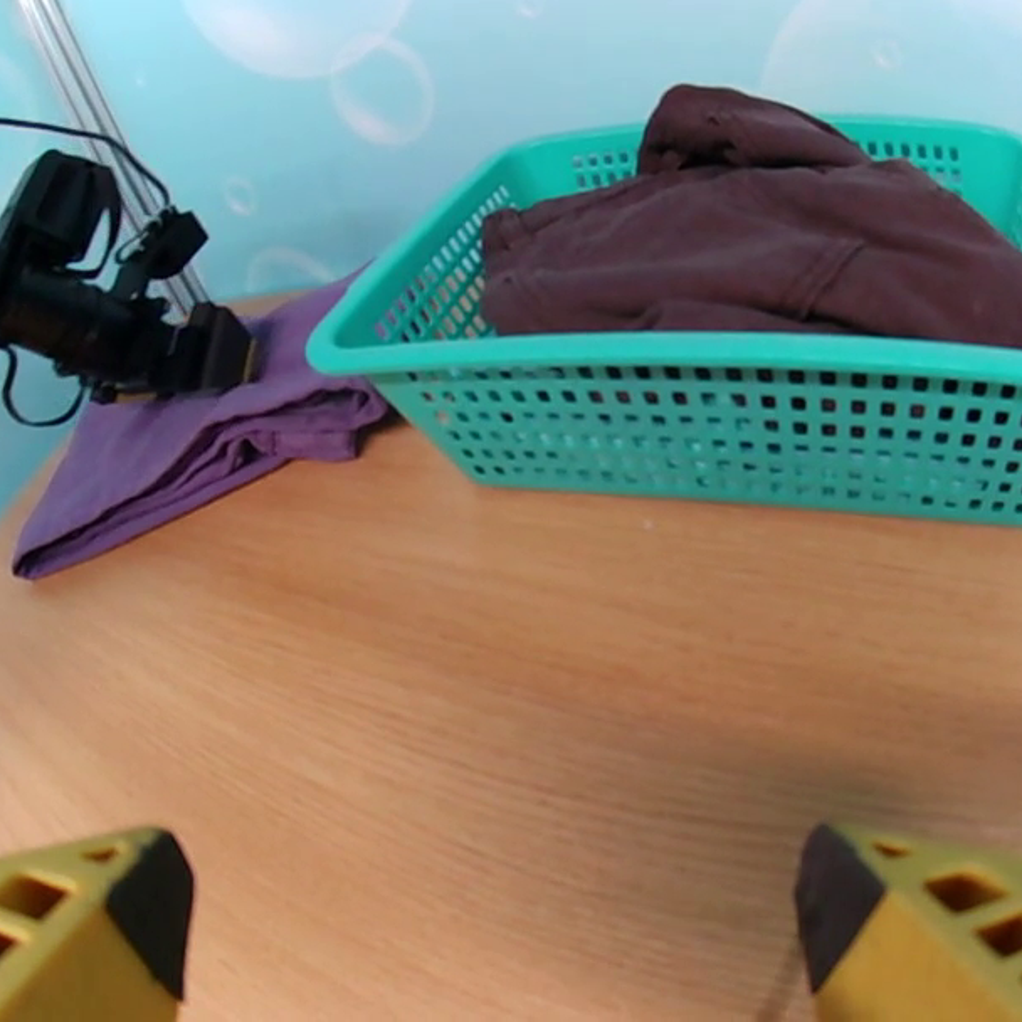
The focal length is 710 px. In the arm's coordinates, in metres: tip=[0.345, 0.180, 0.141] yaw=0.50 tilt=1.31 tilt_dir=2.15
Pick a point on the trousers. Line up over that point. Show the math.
Trousers: at (185, 451)
Going straight down, the gripper lands at: (624, 994)
Error right in the image ~ -0.235 m
Error up in the image ~ 0.308 m
Image right, in the arm's axes = (cos(yaw), sin(yaw)) = (cos(0.50), sin(0.50)) = (0.878, 0.479)
Image up, in the arm's axes = (-sin(yaw), cos(yaw)) = (-0.479, 0.878)
Move = error right * image right + error up * image up = -0.235 * (0.878, 0.479) + 0.308 * (-0.479, 0.878) = (-0.354, 0.158) m
Target = tip + move = (0.345, 0.180) + (-0.354, 0.158) = (-0.009, 0.338) m
Length of the move = sqrt((-0.354)**2 + 0.158**2) = 0.388 m
Lined up before moving (within 0.02 m)? 0.388 >= 0.02, so no
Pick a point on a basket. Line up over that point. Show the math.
Basket: at (748, 405)
Going straight down, the gripper lands at: (624, 994)
Error right in the image ~ 0.072 m
Error up in the image ~ 0.161 m
Image right, in the arm's axes = (cos(yaw), sin(yaw)) = (cos(0.50), sin(0.50)) = (0.878, 0.479)
Image up, in the arm's axes = (-sin(yaw), cos(yaw)) = (-0.479, 0.878)
Move = error right * image right + error up * image up = 0.072 * (0.878, 0.479) + 0.161 * (-0.479, 0.878) = (-0.014, 0.176) m
Target = tip + move = (0.345, 0.180) + (-0.014, 0.176) = (0.331, 0.356) m
Length of the move = sqrt((-0.014)**2 + 0.176**2) = 0.177 m
Lined up before moving (within 0.02 m)? 0.177 >= 0.02, so no
